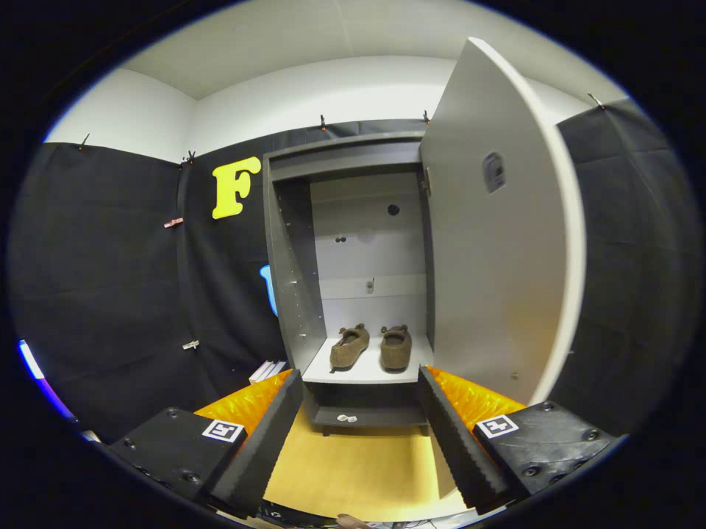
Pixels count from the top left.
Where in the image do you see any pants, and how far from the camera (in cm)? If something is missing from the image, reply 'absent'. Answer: absent
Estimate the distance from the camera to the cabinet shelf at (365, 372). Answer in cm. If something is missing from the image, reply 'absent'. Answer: About 53.9 centimetres
